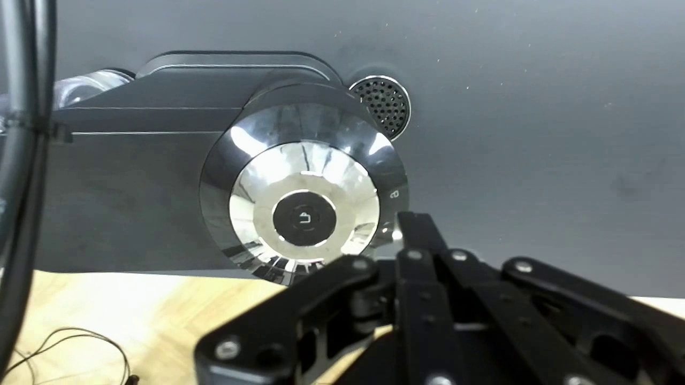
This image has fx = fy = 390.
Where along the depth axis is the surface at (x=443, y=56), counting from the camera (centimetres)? It's roughly 50.9 centimetres from the lens.
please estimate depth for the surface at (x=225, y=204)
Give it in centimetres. It's 25.3 centimetres away.
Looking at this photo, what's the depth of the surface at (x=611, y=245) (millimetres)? Depth: 659 millimetres.
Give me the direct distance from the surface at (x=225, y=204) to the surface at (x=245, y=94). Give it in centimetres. That's roughly 12.9 centimetres.
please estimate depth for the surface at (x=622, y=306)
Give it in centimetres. Roughly 10.3 centimetres.
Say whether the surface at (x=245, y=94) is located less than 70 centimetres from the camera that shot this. yes
